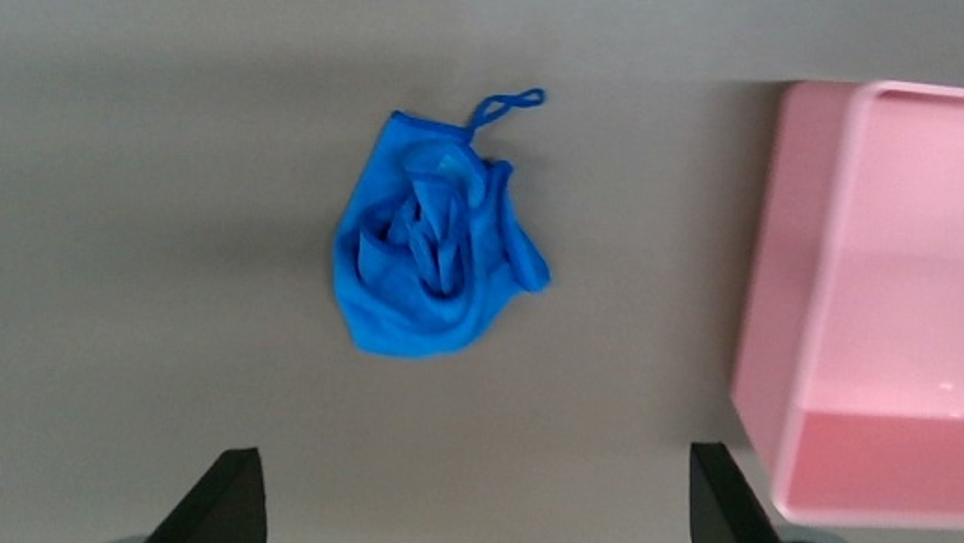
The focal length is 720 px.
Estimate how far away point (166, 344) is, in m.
0.45
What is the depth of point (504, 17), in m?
0.41
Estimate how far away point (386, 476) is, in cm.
48.3
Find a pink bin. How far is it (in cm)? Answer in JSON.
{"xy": [927, 361], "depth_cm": 48.1}
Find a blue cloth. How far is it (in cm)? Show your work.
Pixel: (435, 252)
Opposite edges: (437, 123), (444, 352)
Apparent size = √((444 − 437)² + (352 − 123)²) = 229 px
Physical size ≈ 14.0 cm
Depth = focal length × physical size / apparent size = 720 × 14.0 / 229 = 44.0 cm
